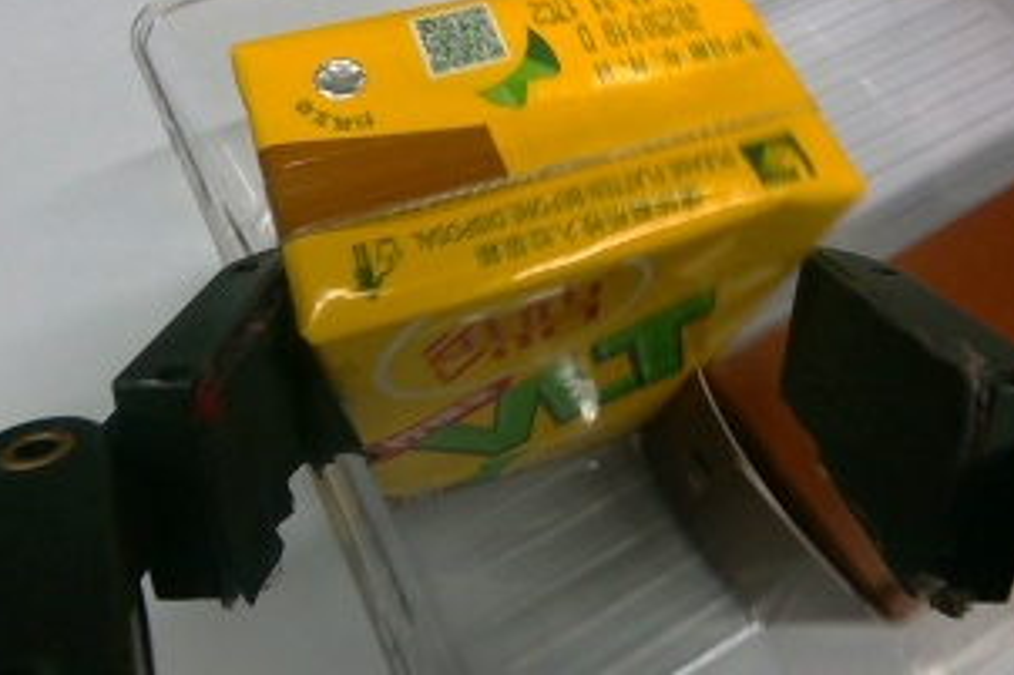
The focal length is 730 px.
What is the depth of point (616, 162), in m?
0.08
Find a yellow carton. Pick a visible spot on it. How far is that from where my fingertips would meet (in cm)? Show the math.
Where the fingertips would meet: pixel (551, 285), depth ≈ 11.2 cm
Yellow carton: pixel (559, 172), depth ≈ 8.0 cm
Forward = object depth - fingertip depth = 8.0 - 11.2 = -3.2 cm
Right of the fingertips ≈ -0.2 cm
Down from the fingertips ≈ -1.3 cm
Straight-line distance = √(forward² + right² + down²) = √((-3.2)² + (-0.2)² + (-1.3)²) = 3.5 cm
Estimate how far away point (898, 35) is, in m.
0.24
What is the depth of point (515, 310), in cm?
8.2
